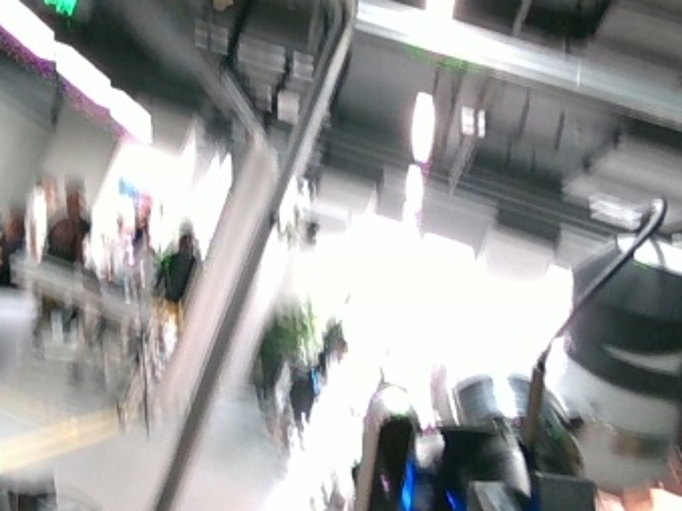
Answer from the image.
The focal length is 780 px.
Ranking the surface at (660, 439) and the surface at (445, 427) by distance from the camera, which comes out farther?

The surface at (660, 439)

How far is the surface at (540, 421) from me, looking through this camera? Round it. Say it as you would aloud.

Forty-two centimetres

Compare the surface at (306, 153) with the surface at (445, 441): which one is closer to the camera?

The surface at (445, 441)

